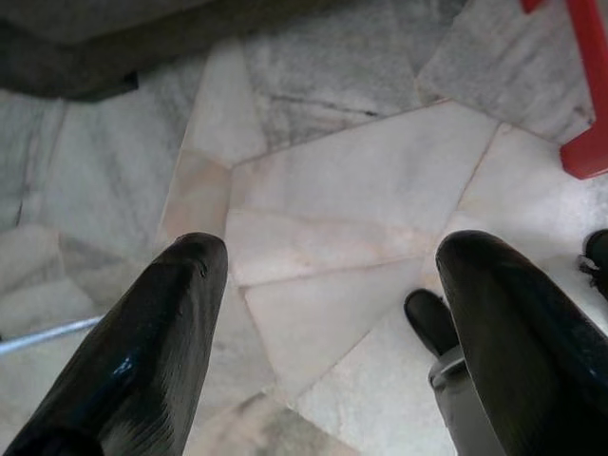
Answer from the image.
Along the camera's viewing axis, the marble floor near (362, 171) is 68.3 cm out.
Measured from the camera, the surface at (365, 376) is 67.7 cm away.
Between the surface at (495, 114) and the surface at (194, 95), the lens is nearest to the surface at (495, 114).
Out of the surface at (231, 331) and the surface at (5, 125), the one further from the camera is the surface at (5, 125).
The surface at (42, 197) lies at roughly 83.8 cm from the camera.
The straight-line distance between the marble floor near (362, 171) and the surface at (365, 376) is 36.3 cm.
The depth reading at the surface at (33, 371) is 84.5 cm.
